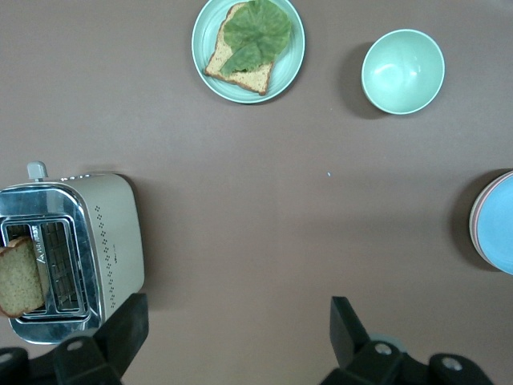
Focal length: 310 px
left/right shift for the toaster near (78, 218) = left: 24.9 cm
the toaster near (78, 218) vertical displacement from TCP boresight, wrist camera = up: 0.5 cm
